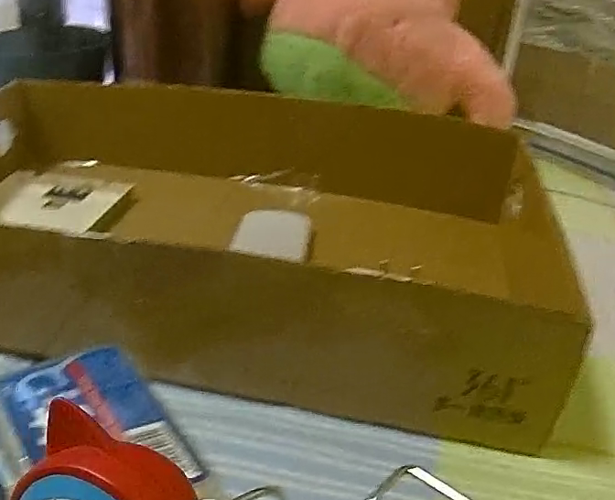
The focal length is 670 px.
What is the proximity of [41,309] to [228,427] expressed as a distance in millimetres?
90

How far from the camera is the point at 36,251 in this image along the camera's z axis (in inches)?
9.85

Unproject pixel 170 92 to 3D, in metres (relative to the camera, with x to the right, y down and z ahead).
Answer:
(-0.085, -0.104, 0.436)

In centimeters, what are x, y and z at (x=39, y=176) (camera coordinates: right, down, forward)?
(-17.3, -5.3, 42.9)

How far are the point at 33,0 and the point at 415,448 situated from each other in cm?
49.4

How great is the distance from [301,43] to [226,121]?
11.9cm

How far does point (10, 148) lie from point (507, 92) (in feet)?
1.208

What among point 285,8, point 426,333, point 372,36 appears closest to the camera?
point 426,333

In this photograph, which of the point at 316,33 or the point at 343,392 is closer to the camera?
the point at 343,392

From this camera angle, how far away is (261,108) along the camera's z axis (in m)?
0.434

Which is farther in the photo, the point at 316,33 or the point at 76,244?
the point at 316,33

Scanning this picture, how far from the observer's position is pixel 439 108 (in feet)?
1.714

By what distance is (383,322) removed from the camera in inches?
9.54

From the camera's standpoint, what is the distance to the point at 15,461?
0.193m

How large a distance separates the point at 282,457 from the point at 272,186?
23.7 centimetres

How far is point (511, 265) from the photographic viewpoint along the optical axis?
38.1cm

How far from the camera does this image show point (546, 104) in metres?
0.572

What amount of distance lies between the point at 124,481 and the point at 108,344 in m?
0.135

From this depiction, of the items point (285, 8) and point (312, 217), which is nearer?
point (312, 217)

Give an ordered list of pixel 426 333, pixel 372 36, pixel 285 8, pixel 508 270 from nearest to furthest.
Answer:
pixel 426 333, pixel 508 270, pixel 372 36, pixel 285 8

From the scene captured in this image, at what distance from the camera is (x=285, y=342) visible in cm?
25.2

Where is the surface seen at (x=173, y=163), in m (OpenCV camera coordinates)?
(-0.088, -0.059, 0.457)

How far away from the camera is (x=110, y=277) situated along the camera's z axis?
25.0 cm
